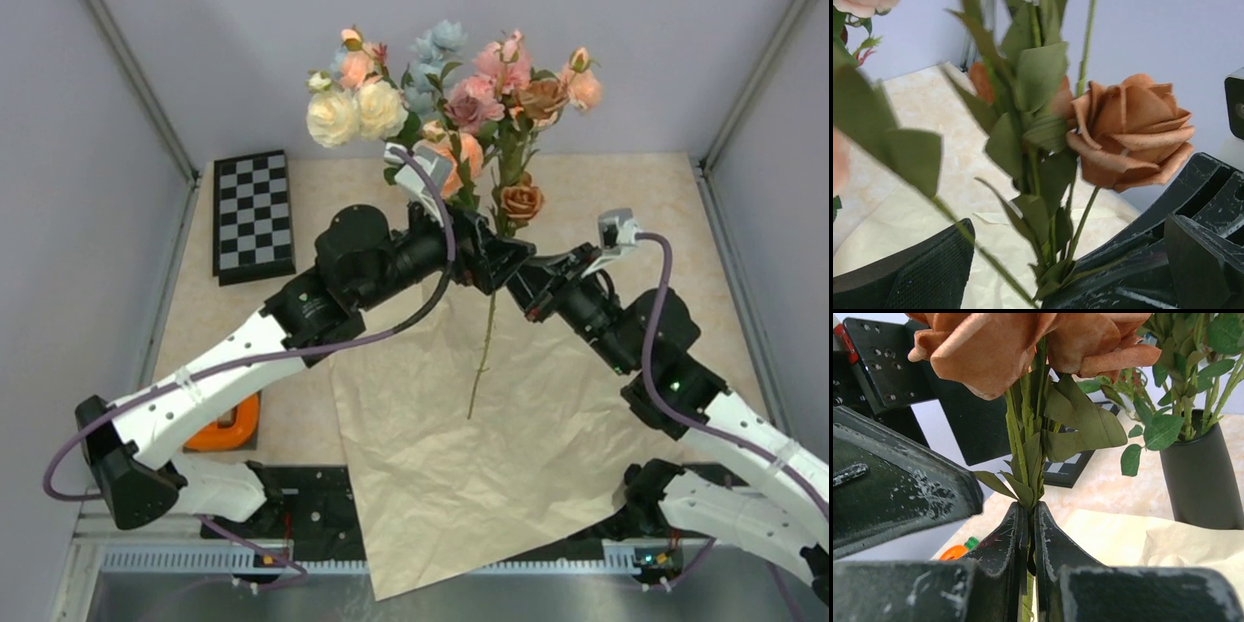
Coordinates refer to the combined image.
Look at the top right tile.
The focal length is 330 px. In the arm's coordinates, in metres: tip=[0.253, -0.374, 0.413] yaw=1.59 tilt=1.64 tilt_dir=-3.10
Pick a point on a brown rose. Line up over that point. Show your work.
Brown rose: at (1129, 124)
Where the gripper would land: (1073, 223)
Gap right in the picture ≈ -0.004 m
Gap up in the picture ≈ -0.003 m
Picture right, in the arm's axes = (cos(yaw), sin(yaw)) = (cos(1.59), sin(1.59)) = (-0.019, 1.000)
Picture up, in the arm's axes = (-sin(yaw), cos(yaw)) = (-1.000, -0.019)
Move = gap right × picture right + gap up × picture up = -0.004 × (-0.019, 1.000) + (-0.003) × (-1.000, -0.019) = (0.003, -0.004) m
New position = tip + move = (0.253, -0.374) + (0.003, -0.004) = (0.256, -0.378) m
Length of the move = √(0.003² + (-0.004)²) = 0.005 m
Lined up to begin with (within 0.02 m)? 0.005 < 0.02, so yes
